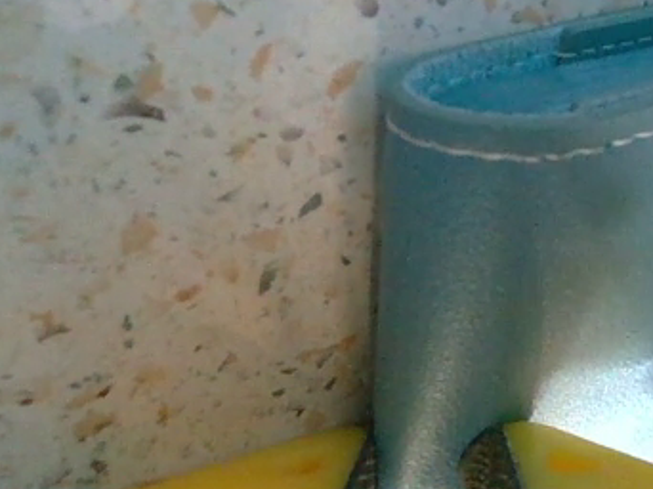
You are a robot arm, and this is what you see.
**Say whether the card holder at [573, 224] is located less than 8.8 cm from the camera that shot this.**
yes

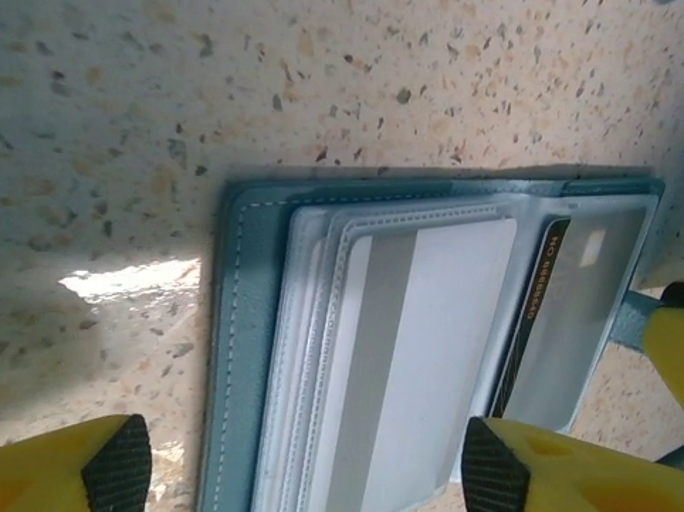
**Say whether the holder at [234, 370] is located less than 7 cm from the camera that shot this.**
no

